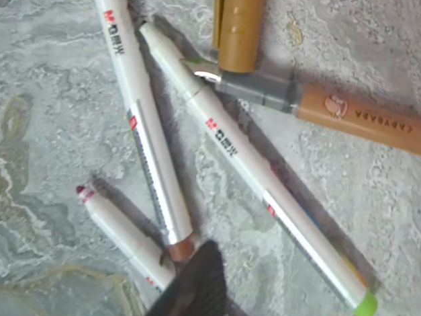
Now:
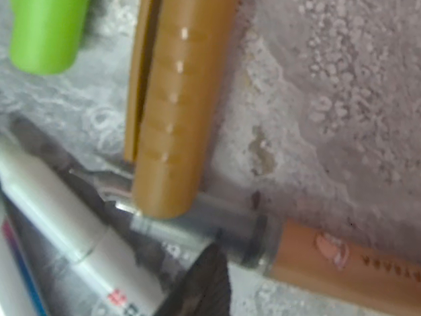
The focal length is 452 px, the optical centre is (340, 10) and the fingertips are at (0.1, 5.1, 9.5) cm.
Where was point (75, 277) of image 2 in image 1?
[188, 108]
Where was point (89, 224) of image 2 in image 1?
[195, 79]
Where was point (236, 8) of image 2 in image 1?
out of view
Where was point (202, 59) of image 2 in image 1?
out of view
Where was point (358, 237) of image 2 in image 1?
[361, 88]
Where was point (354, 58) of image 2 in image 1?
out of view
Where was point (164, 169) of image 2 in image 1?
[235, 37]
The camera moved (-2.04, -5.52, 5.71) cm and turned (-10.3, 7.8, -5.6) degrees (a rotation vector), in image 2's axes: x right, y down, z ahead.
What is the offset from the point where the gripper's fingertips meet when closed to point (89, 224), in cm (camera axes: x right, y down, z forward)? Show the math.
In image 1: (195, 79)
Lens distortion: small
Corrected for the turn = (195, 79) rotated by (10.3, -7.8, 5.6) degrees = (123, -19)
Parallax in y = -19 - 224 = -243 px
Pixels from centre = -19 - 10 = -29 px
Depth = (focal length * move down - pixels from centre * move ahead) / parallax = (452 * (-5.52) - (-29) * 5.71) / (-243) = (-2495.04 - (-165.59)) / (-243) = -2329.45 / (-243) = 9.6 cm
Right of the camera ~ -5.3 cm
Down from the camera ~ 4.2 cm
From the fingertips = (right, down, depth) - fingertips = (-5.3, 4.2, 9.6) - (0.1, 5.1, 9.5) = (-5.4, -0.9, 0.1) cm
Would the fingertips close on that exact spot? no
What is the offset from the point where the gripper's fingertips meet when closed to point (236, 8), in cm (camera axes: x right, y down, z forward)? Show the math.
In image 1: out of view, so can't triangulate
Depth ~ 8.6 cm
Right of the camera = (x - centre x) * depth / focal length = (236 - 340) * 8.6 / 452 = -2.0 cm
Down from the camera = (y - centre y) * depth / focal length = (8 - 10) * 8.6 / 452 = 0.0 cm
From the fingertips = (right, down, depth) - fingertips = (-2.0, 0.0, 8.6) - (0.1, 5.1, 9.5) = (-2.1, -5.1, -0.9) cm
Would the fingertips close on that exact spot? no
